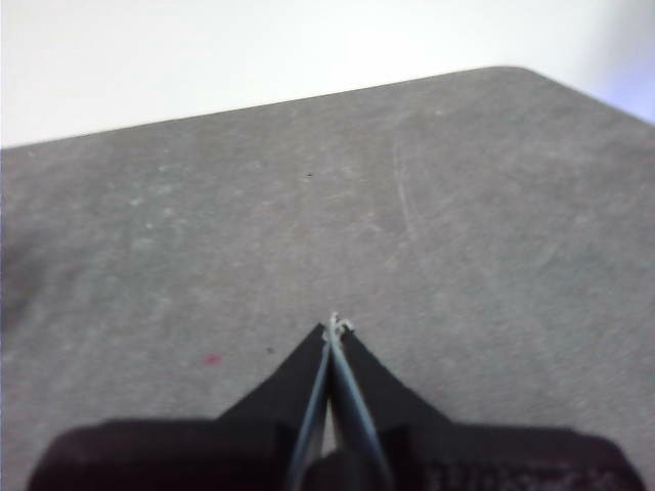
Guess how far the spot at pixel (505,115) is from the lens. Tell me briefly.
Maybe 58.4 centimetres.
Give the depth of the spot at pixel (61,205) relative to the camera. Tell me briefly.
51.1 centimetres, roughly.
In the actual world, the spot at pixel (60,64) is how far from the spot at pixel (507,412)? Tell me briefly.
roughly 72.6 centimetres
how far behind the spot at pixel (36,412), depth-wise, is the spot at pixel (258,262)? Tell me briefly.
Close to 10.3 centimetres.
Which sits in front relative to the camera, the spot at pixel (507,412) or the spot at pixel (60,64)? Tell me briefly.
The spot at pixel (507,412), it seems.
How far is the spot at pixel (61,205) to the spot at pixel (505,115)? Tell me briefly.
roughly 53.4 centimetres
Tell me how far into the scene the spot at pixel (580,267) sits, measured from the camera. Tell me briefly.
It's roughly 32.7 centimetres from the lens.
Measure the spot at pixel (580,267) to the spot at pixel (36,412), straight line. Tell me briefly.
Somewhere around 36.4 centimetres.
